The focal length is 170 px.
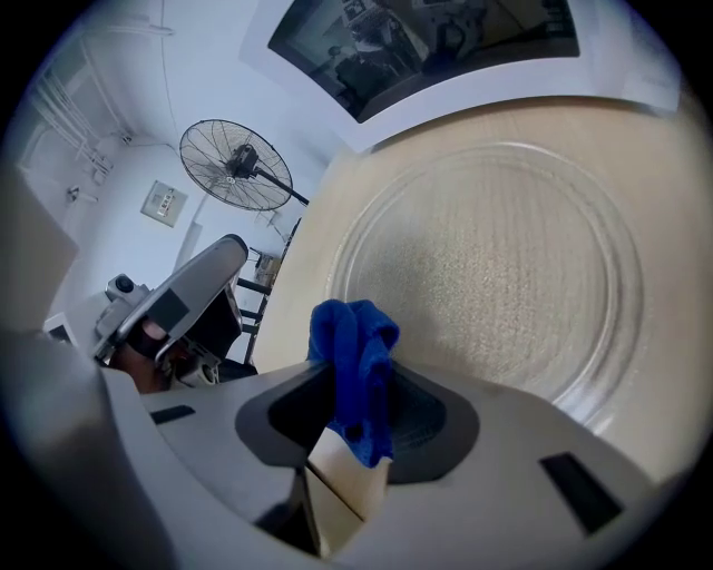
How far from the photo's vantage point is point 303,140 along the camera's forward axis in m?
1.072

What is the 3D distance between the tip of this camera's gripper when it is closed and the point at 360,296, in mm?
61

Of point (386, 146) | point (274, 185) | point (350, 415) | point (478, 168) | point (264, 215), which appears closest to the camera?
point (350, 415)

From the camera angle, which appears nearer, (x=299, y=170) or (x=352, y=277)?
(x=352, y=277)

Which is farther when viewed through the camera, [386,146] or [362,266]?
[386,146]

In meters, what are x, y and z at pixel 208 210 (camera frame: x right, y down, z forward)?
(-2.153, -1.035, 1.851)

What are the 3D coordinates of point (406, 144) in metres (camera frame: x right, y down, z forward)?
(0.067, -0.194, 0.192)

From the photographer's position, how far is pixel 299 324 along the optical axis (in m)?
0.212

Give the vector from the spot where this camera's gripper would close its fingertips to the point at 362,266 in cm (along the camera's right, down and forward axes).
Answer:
(1.1, -6.9, 5.7)

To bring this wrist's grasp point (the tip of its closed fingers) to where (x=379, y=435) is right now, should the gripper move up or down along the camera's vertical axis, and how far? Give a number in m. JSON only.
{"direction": "down", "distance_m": 0.041}

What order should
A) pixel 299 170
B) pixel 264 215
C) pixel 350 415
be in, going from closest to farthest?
1. pixel 350 415
2. pixel 299 170
3. pixel 264 215

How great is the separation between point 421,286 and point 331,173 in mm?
360

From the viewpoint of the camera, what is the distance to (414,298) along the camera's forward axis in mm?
116

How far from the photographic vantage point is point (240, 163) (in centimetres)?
81.1

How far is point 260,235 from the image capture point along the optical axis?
2240mm

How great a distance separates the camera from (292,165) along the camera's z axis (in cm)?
140.8

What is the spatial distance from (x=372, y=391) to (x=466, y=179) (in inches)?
6.77

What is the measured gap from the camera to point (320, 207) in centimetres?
30.7

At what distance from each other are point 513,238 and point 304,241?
294mm

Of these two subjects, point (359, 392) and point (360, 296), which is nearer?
point (359, 392)

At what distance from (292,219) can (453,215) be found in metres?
2.694

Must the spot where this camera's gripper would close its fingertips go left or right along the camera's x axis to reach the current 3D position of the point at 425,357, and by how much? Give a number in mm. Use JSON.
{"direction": "right", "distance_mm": 49}

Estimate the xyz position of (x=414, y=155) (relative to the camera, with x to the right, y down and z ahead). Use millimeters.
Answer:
(69, -155, 171)

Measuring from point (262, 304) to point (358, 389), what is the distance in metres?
2.835

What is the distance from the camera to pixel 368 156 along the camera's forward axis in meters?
0.253

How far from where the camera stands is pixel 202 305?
0.266 feet

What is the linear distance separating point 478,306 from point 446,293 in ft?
0.072
